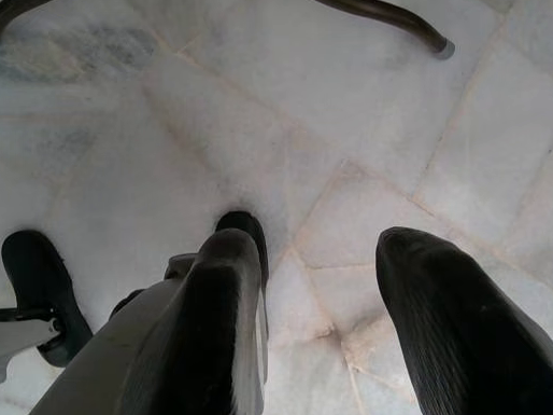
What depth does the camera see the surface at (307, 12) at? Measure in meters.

0.622 m

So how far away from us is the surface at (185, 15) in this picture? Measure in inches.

24.3 in

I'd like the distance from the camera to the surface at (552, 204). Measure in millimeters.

640 mm

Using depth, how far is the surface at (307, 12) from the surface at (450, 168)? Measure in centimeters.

30.9 cm

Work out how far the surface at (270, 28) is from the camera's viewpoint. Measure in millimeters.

621 mm

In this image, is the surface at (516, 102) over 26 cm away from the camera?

Yes

